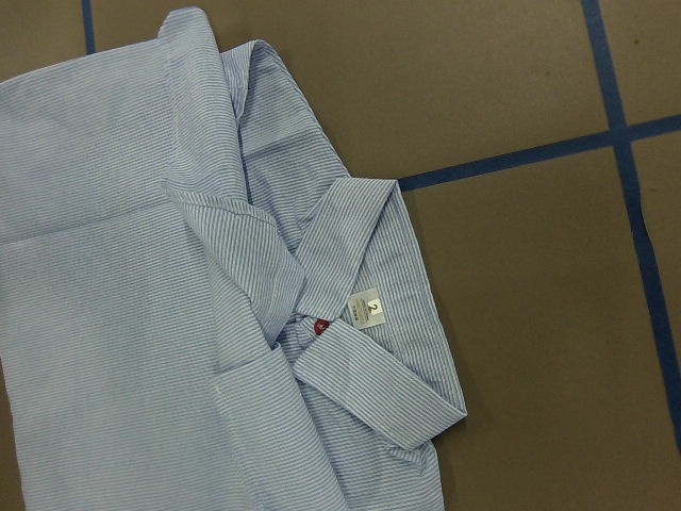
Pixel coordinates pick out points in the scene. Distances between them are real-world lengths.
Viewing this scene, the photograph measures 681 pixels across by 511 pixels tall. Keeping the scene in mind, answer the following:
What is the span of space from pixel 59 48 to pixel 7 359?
285 millimetres

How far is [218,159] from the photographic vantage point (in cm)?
38.2

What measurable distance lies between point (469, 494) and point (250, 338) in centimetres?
18.1

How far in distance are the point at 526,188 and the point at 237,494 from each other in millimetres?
299

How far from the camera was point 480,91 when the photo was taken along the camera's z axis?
0.34 metres

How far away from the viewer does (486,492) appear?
0.32 metres

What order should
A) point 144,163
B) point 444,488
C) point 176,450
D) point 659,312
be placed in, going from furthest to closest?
point 144,163 > point 176,450 > point 444,488 > point 659,312

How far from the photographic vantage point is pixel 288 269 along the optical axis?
1.170 feet

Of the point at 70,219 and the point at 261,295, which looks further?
the point at 70,219

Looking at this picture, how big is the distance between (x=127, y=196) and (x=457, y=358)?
11.54 inches

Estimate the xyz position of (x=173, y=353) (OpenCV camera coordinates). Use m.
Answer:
(-0.130, 0.077, 0.381)

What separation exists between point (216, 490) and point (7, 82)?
409 mm

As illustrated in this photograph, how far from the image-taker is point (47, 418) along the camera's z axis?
42.1 cm

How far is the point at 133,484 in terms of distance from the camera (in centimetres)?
38.7

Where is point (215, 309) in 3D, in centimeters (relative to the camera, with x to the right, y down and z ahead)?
(-9.3, 4.1, 36.2)

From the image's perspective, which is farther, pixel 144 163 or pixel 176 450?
pixel 144 163

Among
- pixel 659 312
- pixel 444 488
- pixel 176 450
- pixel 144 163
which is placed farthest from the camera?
pixel 144 163

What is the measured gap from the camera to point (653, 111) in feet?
1.00

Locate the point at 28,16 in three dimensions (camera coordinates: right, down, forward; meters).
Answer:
(-0.297, -0.225, 0.462)

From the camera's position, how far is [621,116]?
1.019ft

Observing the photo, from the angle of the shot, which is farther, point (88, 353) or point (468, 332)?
point (88, 353)

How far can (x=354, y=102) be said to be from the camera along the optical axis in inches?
14.14

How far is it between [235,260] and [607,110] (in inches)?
10.41
